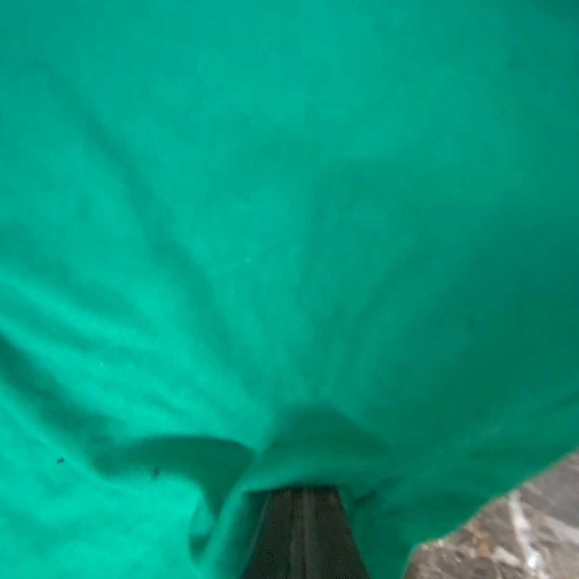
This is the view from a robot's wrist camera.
1. Next target the green cloth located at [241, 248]: what gripper-frame move gets the fingertips there?
Roughly 1.6 centimeters to the left, 6.0 centimeters up and 1.5 centimeters forward.
